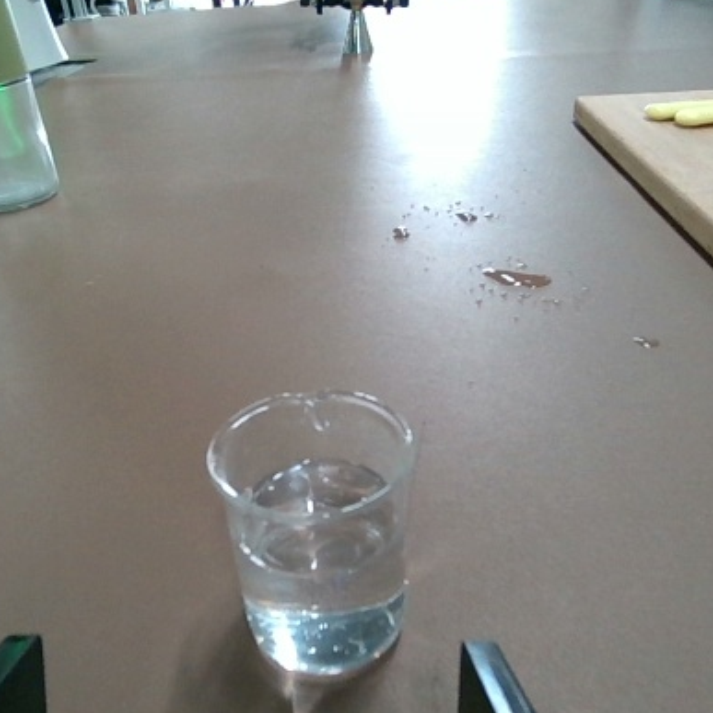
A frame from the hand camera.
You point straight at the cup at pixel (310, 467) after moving 0.013 meters to the right and 0.034 meters up.
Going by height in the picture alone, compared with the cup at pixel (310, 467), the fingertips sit lower.
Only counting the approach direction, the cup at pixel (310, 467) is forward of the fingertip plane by 0.047 meters.
